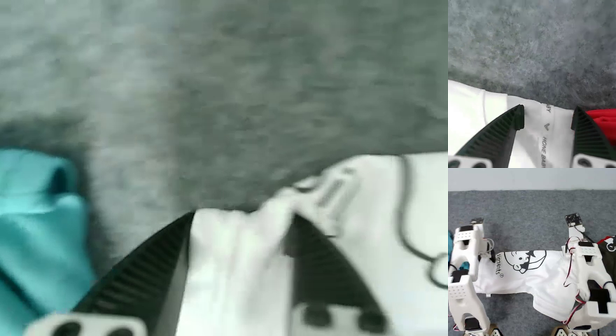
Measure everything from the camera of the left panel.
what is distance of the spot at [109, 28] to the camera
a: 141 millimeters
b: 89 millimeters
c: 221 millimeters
b: 89 millimeters
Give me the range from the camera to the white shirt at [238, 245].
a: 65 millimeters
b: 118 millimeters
b: 118 millimeters
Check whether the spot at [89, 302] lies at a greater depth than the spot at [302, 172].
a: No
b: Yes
a: No
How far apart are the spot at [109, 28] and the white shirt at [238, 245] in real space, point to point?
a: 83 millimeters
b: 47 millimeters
a: 83 millimeters
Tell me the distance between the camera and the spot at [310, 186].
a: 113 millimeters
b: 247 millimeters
a: 113 millimeters
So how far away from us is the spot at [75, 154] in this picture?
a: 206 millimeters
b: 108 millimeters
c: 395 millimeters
b: 108 millimeters
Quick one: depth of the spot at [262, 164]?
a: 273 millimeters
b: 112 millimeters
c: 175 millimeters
b: 112 millimeters
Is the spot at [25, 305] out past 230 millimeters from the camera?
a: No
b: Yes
a: No
